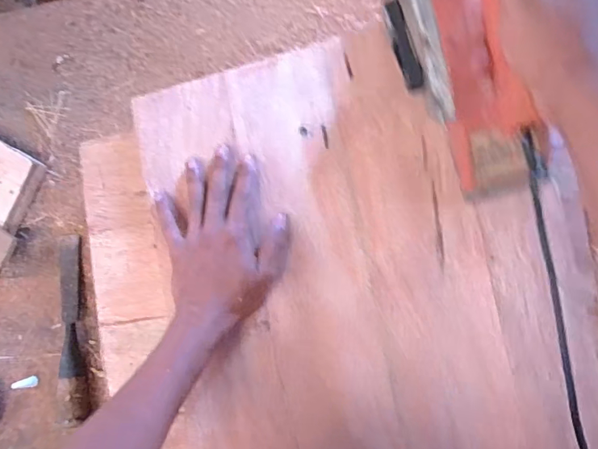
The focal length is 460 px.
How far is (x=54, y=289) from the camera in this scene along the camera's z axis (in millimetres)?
618

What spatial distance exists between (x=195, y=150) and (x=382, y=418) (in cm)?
33.2

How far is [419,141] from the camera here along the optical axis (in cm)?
45.2

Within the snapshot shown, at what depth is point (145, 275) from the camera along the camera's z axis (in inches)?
20.03

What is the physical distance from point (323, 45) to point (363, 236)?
0.201 m

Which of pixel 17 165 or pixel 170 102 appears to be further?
pixel 17 165

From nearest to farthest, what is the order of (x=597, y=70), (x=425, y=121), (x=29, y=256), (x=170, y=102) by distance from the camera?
(x=597, y=70) < (x=425, y=121) < (x=170, y=102) < (x=29, y=256)

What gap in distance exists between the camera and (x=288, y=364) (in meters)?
0.442

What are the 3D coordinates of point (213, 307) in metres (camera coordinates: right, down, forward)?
(-0.078, 0.077, 0.414)

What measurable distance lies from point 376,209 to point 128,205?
0.934ft

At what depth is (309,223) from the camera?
18.14 inches

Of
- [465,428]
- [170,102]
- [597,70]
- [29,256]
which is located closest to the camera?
[597,70]

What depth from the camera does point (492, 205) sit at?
0.427 m

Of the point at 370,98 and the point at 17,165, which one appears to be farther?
the point at 17,165

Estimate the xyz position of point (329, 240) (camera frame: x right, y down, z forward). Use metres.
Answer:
(0.031, 0.018, 0.454)

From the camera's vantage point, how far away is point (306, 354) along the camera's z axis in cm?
44.0

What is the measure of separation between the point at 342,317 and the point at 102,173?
0.327 m

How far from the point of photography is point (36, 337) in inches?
24.34

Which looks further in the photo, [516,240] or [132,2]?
[132,2]

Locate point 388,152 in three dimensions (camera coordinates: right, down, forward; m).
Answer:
(0.088, -0.067, 0.457)

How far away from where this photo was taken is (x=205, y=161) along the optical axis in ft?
1.604

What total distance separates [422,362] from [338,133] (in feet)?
0.779

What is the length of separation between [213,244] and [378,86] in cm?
22.3
